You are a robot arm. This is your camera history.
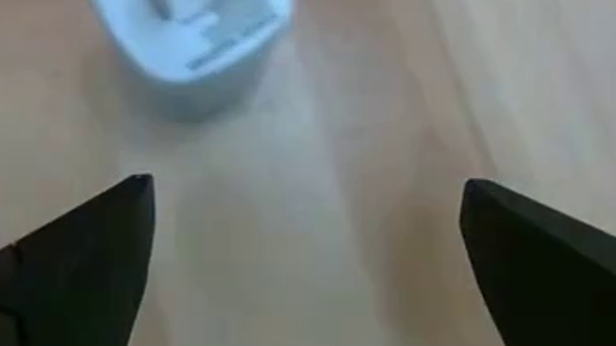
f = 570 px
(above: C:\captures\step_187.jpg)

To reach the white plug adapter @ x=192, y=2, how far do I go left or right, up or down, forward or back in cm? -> 2.1 left, 3.9 up and 0.4 back
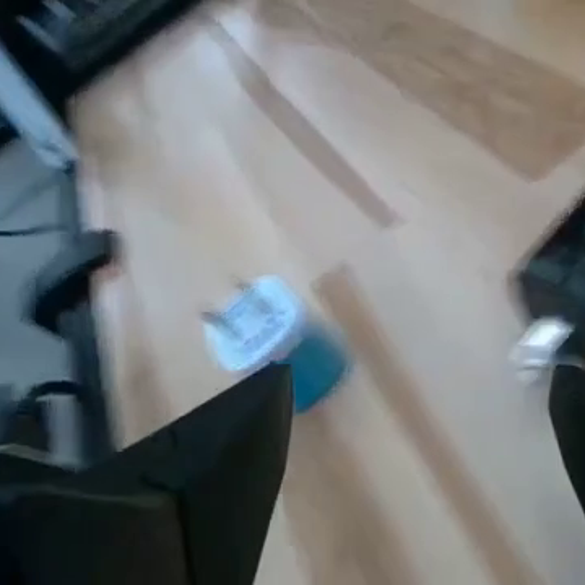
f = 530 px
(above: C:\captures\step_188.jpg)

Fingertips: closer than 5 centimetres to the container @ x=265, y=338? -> No.
